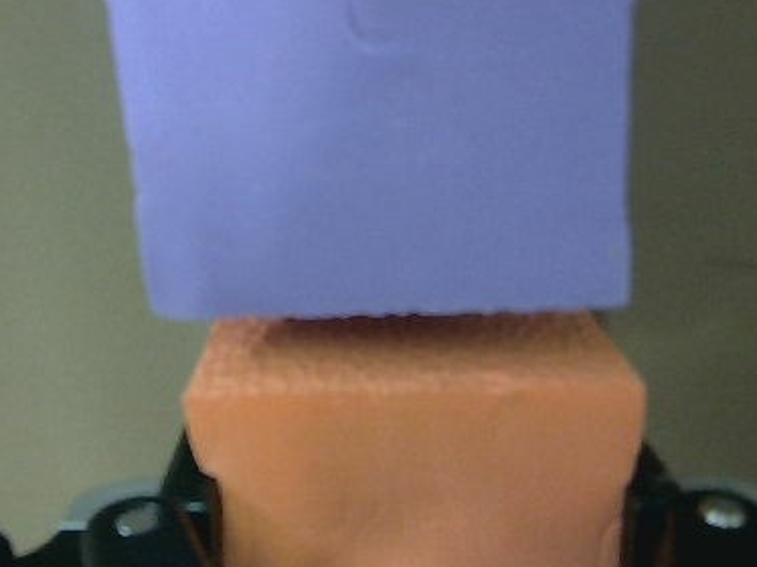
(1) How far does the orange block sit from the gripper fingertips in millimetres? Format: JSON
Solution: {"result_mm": 36}
